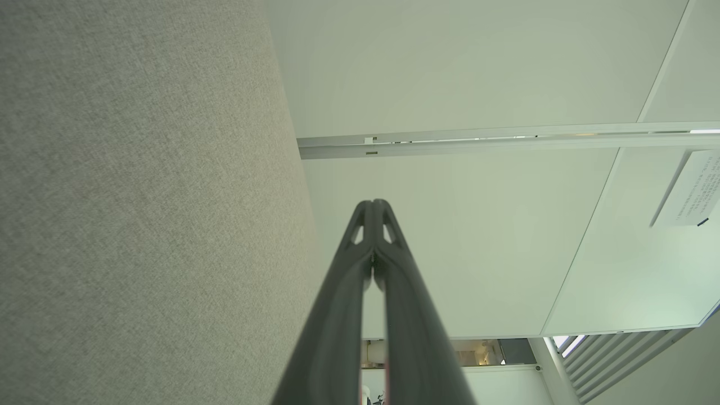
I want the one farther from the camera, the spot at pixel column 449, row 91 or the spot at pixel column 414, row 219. The spot at pixel column 414, row 219.
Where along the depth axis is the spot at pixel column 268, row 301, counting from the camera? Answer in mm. Around 328 mm.
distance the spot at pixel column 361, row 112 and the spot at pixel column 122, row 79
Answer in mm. Around 630 mm.
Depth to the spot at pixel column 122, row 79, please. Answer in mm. Around 154 mm.
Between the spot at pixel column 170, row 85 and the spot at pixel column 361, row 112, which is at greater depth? The spot at pixel column 361, row 112.
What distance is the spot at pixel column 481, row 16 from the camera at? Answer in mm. Around 609 mm.
